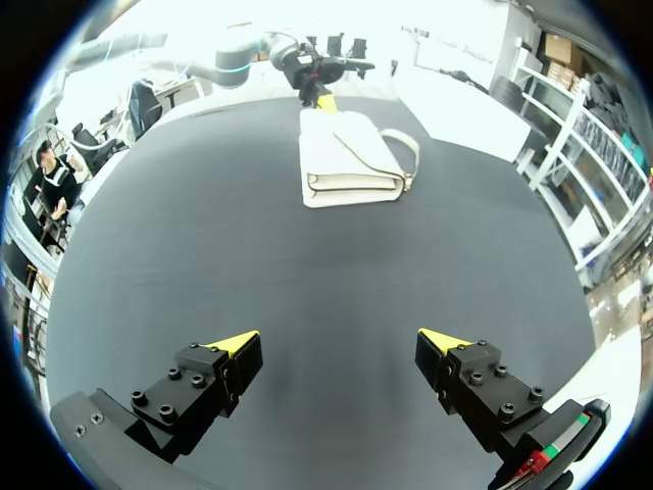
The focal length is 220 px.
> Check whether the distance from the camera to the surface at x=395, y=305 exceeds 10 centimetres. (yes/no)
yes
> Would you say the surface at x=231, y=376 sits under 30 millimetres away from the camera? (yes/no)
no
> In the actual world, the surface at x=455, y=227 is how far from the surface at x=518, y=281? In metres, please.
0.14 metres
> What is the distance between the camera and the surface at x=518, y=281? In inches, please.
10 inches
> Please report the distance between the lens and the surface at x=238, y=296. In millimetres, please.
211 millimetres
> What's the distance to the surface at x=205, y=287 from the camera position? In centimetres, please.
21 centimetres
